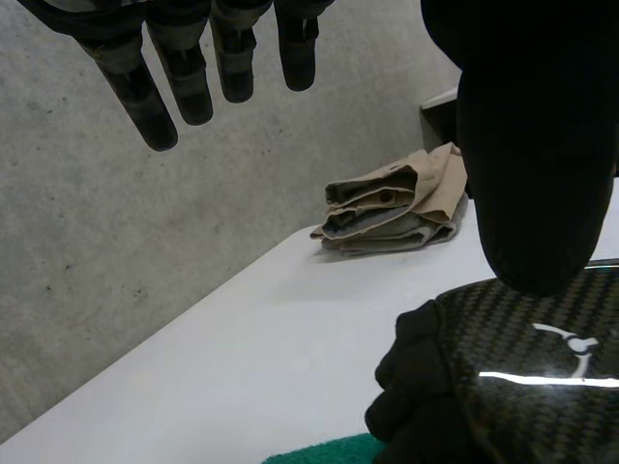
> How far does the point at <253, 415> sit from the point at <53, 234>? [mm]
Approx. 424 millimetres.
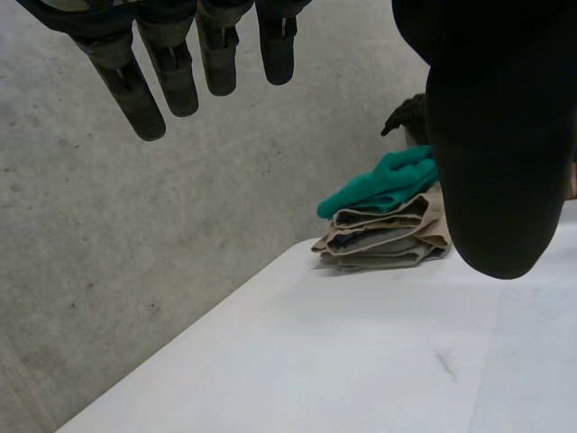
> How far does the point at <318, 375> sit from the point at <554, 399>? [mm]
Approx. 222 millimetres.
